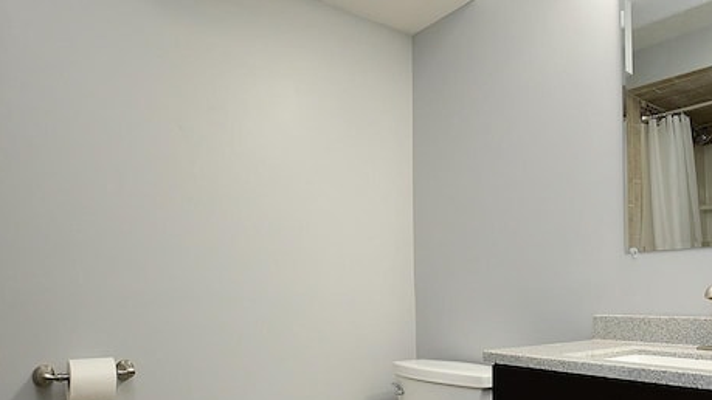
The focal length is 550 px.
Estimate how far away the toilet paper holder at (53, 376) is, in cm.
141.4
